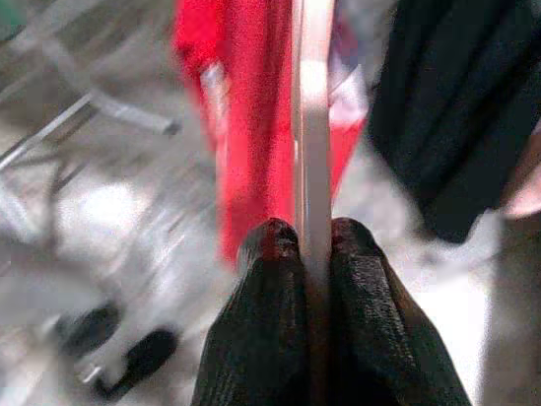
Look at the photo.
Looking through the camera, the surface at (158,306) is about 86.9 centimetres away.
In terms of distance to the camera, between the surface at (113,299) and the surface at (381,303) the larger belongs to the surface at (113,299).
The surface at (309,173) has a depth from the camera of 8.1 centimetres.
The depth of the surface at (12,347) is 84.1 centimetres.
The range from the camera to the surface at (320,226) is 7.8 centimetres.
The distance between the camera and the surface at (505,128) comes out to 58.7 centimetres.
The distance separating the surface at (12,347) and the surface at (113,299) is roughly 44.2 centimetres.
